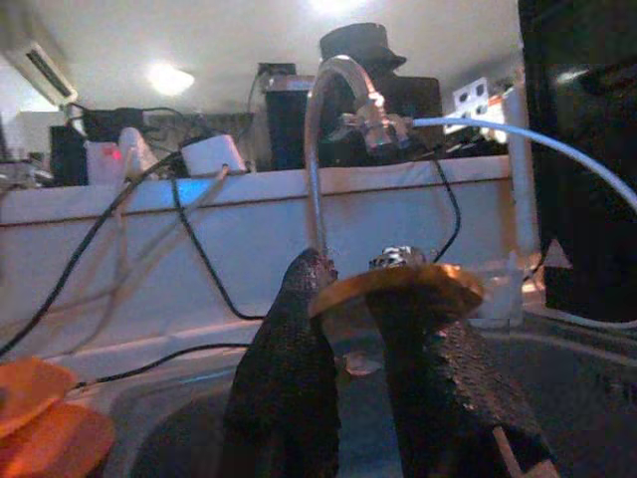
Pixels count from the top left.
From the lens, the point at column 567, row 396 is about 44.1 cm away.
Along the camera's viewing axis, the point at column 634, row 201 is 33.8 cm out.
The camera is separated from the point at column 578, row 27 by 47.0 cm.
Looking through the camera, the point at column 520, row 343 is about 49.3 cm away.
Measured in 3D, the distance from the point at column 402, row 302 to the point at column 520, row 343 is 50.1 cm.
The actual distance between the point at column 567, row 396 and the point at column 40, row 315 is close to 56.4 cm.
